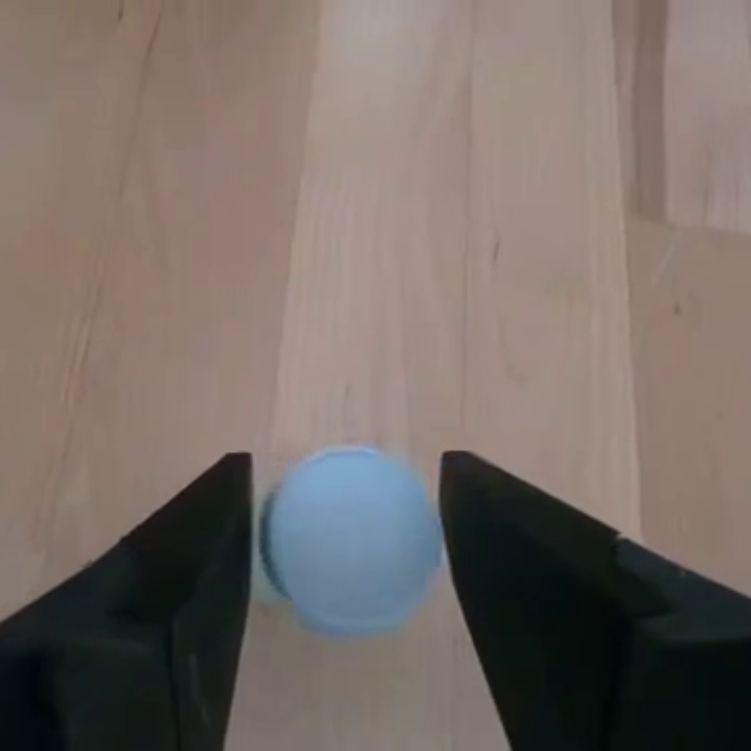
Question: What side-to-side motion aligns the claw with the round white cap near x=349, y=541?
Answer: Left by 0.1 in.

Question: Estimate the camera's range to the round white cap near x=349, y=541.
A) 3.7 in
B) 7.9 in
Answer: A) 3.7 in

